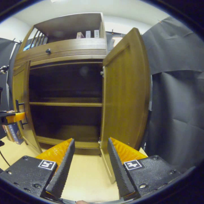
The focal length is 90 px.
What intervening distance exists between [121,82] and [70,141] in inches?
6.81

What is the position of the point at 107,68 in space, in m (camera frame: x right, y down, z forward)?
(0.023, -0.134, 0.302)

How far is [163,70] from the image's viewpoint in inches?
22.90

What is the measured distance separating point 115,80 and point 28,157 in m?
0.260

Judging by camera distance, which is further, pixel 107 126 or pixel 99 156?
pixel 99 156

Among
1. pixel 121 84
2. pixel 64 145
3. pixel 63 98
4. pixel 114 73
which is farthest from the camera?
pixel 63 98

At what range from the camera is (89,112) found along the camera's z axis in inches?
27.40

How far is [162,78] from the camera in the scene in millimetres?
622

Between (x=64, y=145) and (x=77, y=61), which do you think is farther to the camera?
(x=77, y=61)

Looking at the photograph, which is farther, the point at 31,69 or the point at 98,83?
the point at 98,83

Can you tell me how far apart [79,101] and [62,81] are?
0.273m

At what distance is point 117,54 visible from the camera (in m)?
0.201

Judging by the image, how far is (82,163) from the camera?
391 mm

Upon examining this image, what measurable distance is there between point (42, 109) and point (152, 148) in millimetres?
1207

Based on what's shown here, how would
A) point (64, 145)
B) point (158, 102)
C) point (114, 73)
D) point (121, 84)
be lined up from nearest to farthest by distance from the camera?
point (64, 145) → point (121, 84) → point (114, 73) → point (158, 102)

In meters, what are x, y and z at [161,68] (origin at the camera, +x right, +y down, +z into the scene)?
(0.518, -0.326, 0.603)

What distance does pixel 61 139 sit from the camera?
0.475m

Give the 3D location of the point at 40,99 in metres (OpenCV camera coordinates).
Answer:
(-0.472, -0.029, 0.583)

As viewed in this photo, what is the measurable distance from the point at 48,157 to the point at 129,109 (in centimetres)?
16.0

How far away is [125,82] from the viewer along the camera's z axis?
180mm

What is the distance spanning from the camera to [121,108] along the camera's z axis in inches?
8.20

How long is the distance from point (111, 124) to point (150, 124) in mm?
838

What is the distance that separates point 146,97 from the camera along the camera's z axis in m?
0.118
